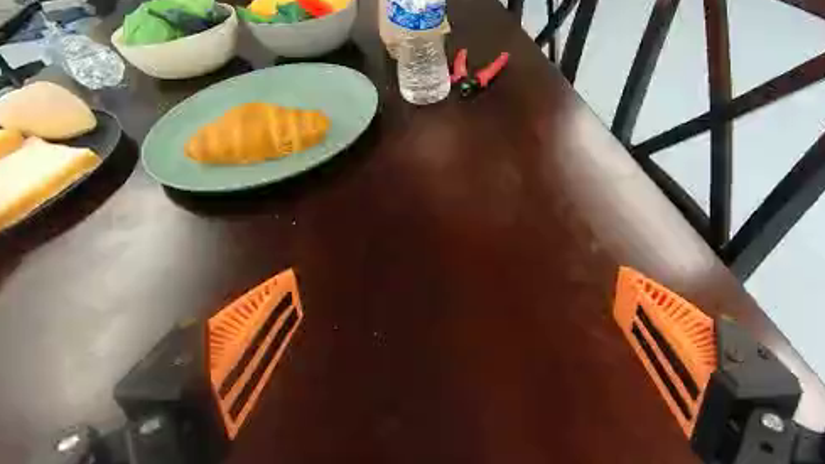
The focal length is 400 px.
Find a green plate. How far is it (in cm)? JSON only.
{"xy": [346, 100], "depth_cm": 47.8}
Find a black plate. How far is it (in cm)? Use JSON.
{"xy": [108, 139], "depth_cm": 45.4}
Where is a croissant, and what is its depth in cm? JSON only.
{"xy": [257, 135], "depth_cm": 40.1}
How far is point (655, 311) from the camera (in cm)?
14.6
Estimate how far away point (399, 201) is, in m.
0.362
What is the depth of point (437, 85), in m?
0.473
